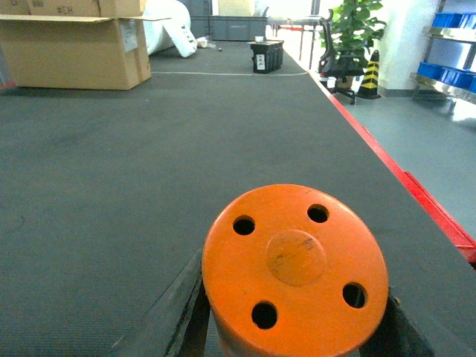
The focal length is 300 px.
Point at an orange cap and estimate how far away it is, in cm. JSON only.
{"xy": [296, 279], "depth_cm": 6.9}
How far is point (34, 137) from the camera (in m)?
0.742
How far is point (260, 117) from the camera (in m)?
0.900
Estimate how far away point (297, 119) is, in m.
0.885
